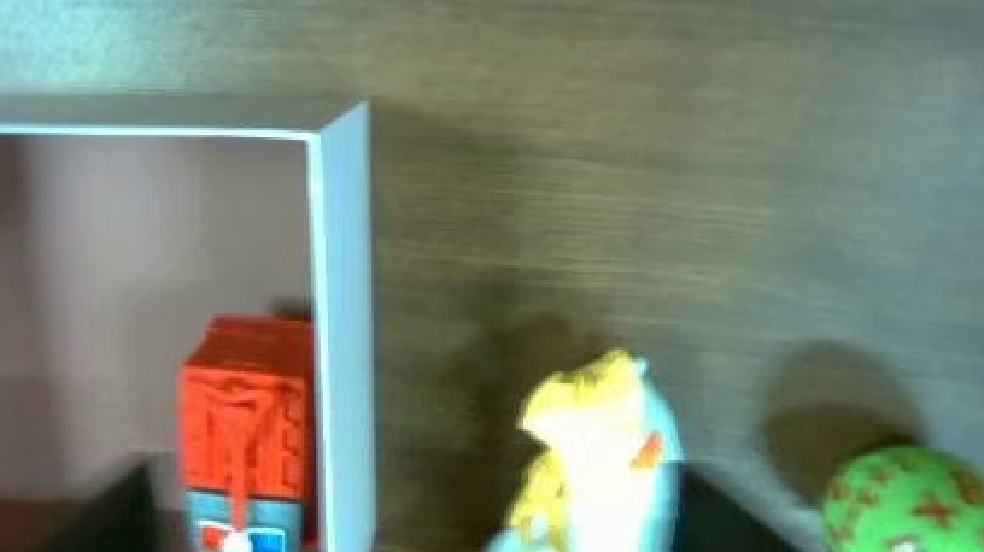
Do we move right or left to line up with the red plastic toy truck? left
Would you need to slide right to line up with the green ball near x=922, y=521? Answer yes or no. yes
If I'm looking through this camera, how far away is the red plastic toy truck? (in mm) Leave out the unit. 261
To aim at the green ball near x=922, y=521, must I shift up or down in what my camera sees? down
